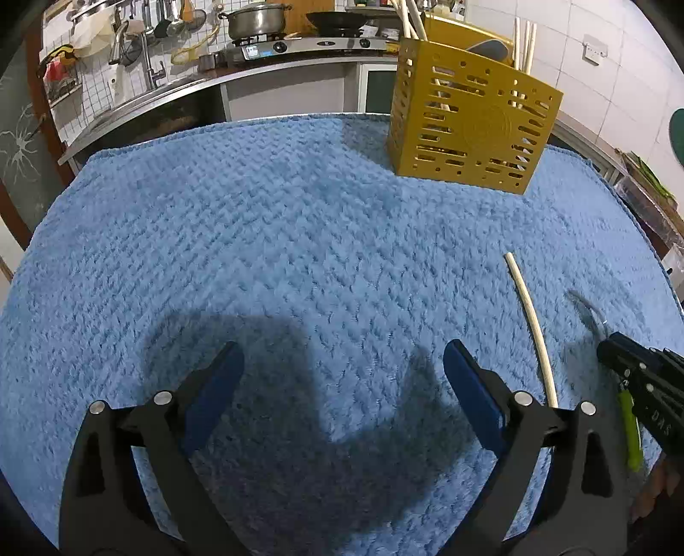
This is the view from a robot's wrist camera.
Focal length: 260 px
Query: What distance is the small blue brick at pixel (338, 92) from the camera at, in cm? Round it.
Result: I don't see any small blue brick in this image.
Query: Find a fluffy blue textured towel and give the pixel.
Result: (300, 222)
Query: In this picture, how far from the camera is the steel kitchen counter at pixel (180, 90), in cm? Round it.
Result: 57 cm.
